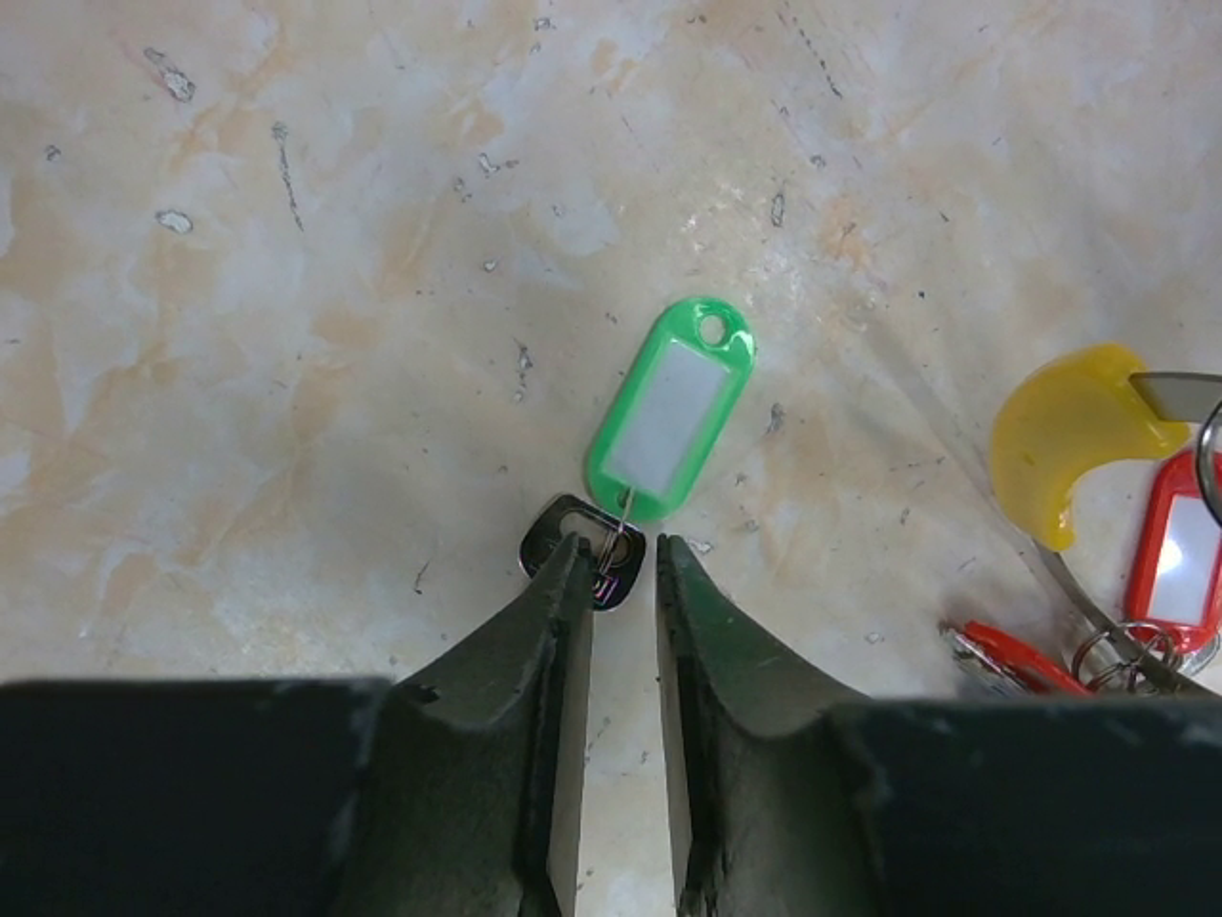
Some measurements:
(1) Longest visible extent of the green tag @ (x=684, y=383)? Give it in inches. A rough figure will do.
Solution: 2 inches.
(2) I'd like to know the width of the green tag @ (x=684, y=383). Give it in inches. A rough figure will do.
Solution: 1 inch.
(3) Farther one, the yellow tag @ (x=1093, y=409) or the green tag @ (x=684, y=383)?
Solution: The green tag.
